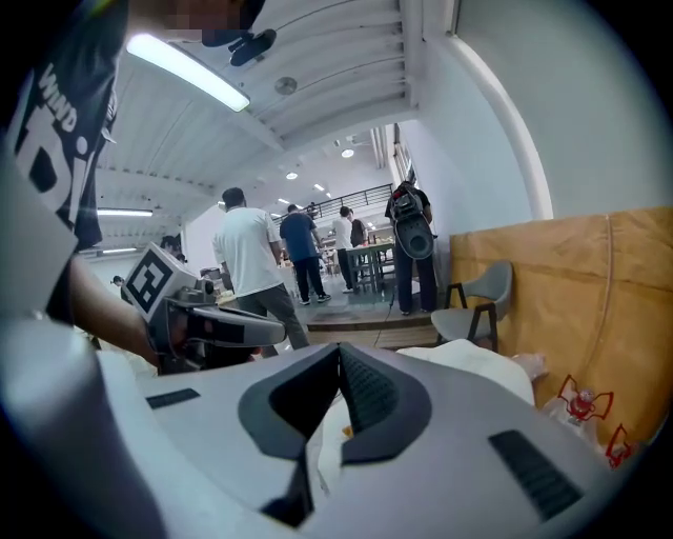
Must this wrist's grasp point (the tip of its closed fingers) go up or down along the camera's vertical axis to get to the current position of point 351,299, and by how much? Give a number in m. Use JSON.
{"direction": "down", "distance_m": 0.514}

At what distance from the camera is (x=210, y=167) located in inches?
80.27

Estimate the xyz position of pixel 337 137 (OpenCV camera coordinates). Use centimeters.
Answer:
(-2.1, -178.7, 188.7)

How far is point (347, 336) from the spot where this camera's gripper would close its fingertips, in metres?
1.762

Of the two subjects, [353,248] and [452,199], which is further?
[353,248]

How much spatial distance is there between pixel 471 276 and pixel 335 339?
1.525 meters

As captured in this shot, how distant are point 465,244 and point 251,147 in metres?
3.115

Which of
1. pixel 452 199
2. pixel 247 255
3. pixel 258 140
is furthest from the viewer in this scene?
pixel 258 140

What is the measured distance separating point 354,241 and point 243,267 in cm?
210.0

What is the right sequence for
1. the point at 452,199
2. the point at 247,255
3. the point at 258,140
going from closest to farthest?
the point at 247,255 → the point at 452,199 → the point at 258,140

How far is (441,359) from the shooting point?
21.04 inches

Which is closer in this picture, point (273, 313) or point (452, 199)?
point (273, 313)

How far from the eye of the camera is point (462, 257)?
4.439 ft

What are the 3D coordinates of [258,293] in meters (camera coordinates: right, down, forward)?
(-0.603, 0.219, 1.104)

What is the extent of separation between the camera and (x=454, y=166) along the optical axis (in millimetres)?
1189

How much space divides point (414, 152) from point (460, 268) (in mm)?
2189

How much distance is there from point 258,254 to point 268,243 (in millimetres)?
124

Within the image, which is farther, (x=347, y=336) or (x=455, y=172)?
(x=347, y=336)

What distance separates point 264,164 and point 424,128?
2.398 m

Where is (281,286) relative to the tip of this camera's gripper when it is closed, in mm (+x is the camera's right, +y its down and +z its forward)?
(-444, 127, 1093)

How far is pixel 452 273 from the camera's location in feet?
5.316

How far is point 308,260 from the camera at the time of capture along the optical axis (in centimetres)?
246.7

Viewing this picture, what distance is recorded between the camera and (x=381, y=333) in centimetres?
160.8

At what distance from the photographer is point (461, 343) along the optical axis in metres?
0.508

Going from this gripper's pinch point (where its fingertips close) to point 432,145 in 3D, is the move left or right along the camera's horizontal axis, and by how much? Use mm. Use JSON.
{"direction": "right", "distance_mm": 1161}

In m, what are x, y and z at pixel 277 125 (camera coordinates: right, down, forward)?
(-0.841, -1.893, 1.679)

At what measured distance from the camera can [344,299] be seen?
254.9 cm
